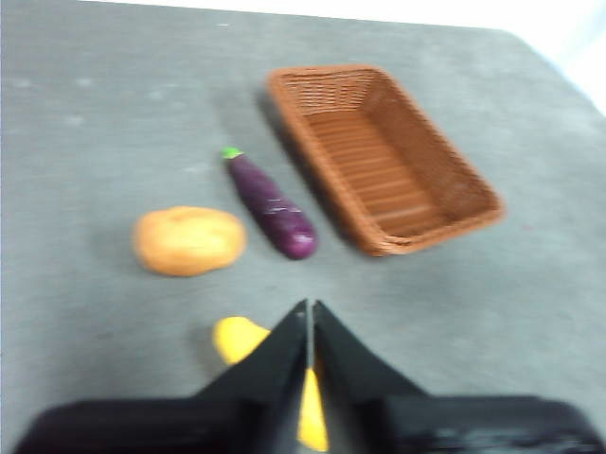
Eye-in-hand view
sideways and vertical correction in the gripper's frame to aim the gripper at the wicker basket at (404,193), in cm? In the end effector's frame, pointing the fingers straight at the wicker basket at (404,193) calls for a shift of 11.9 cm right and 7.7 cm down.
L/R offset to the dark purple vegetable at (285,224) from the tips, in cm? Probably 2.4 cm left.
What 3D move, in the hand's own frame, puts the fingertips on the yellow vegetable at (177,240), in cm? Move 10.8 cm left, 6.1 cm down and 21.1 cm forward.
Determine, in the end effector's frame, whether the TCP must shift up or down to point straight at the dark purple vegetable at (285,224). Go down.
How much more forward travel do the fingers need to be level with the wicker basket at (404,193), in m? 0.407 m along the approach axis.
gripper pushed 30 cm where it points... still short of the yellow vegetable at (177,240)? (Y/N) N.
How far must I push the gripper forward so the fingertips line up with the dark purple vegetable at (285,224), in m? It's 0.273 m.
